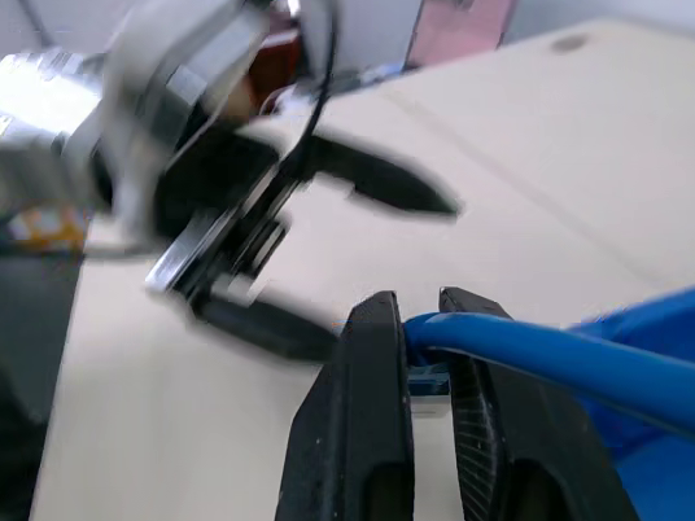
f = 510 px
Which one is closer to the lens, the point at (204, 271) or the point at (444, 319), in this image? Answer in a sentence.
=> Between the point at (204, 271) and the point at (444, 319), the one that comes first in depth is the point at (444, 319).
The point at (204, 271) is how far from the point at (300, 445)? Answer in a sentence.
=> The point at (300, 445) and the point at (204, 271) sit about 12.8 centimeters from each other.
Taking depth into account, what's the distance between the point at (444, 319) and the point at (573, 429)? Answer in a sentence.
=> The real-world distance between the point at (444, 319) and the point at (573, 429) is approximately 2.2 centimeters.
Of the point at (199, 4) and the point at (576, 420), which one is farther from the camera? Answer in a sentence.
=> Of the point at (576, 420) and the point at (199, 4), the camera is farther from the point at (199, 4).
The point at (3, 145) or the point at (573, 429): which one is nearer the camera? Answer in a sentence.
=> In the comparison between the point at (3, 145) and the point at (573, 429), the closer to the camera is the point at (573, 429).
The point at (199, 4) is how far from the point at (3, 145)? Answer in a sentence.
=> The point at (3, 145) and the point at (199, 4) sit about 11.6 centimeters from each other.
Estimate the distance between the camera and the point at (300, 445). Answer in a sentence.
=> From the look of it, the point at (300, 445) is 6.5 centimeters from the camera.
